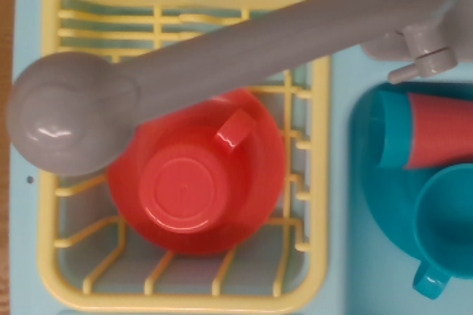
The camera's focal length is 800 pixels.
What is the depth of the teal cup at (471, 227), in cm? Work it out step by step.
Actual span ≈ 6.0 cm
Edges: (471, 165), (471, 278)
Span in the image = 278 - 165 = 113 px
Distance = focal length · actual span / span in the image = 800 · 6.0 / 113 = 42.5 cm
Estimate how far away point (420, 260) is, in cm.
44.0
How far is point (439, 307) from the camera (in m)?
0.455
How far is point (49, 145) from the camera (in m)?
0.203
